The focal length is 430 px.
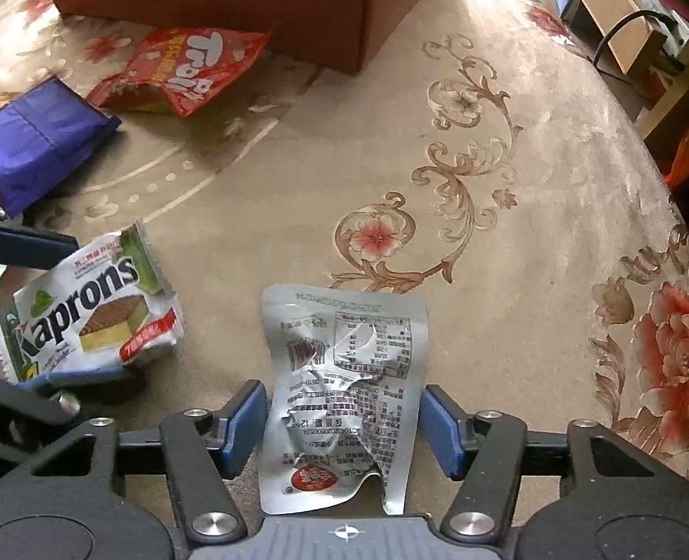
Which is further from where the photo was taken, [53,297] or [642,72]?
[642,72]

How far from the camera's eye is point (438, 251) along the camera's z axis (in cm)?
18.3

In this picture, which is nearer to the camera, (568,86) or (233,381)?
(233,381)

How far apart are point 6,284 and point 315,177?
0.160 metres

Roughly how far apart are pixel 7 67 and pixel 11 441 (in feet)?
1.004

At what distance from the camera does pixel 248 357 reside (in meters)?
0.161

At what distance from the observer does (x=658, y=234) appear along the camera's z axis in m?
0.195

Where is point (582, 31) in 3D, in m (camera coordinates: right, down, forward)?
(0.371, -0.393, 0.527)

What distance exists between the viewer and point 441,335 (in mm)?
168

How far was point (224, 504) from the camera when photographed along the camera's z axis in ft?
0.197

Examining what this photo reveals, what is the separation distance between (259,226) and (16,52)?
283mm

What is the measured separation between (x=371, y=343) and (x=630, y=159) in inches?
8.00

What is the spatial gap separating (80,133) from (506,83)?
0.239 meters

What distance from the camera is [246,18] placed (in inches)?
8.23

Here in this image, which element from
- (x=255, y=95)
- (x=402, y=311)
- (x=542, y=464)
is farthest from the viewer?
(x=255, y=95)

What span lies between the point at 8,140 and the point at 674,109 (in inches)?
19.12

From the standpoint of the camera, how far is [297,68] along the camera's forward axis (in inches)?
8.80

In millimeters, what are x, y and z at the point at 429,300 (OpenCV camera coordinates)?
(34, 8, 174)

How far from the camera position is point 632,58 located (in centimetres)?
26.6

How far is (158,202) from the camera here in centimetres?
18.6

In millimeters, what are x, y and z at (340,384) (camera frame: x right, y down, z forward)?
(-1, 32, 132)

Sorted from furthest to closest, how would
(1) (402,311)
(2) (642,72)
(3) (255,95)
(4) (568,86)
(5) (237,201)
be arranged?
1. (2) (642,72)
2. (4) (568,86)
3. (3) (255,95)
4. (5) (237,201)
5. (1) (402,311)
